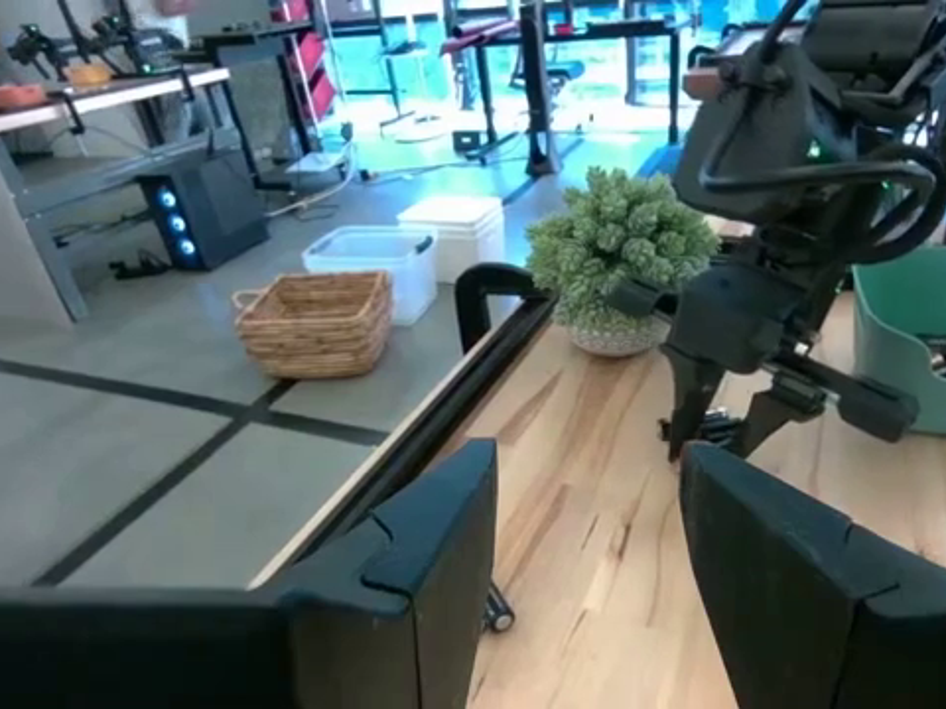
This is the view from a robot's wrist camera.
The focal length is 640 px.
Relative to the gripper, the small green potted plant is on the right.
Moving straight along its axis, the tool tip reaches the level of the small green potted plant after 37 cm.
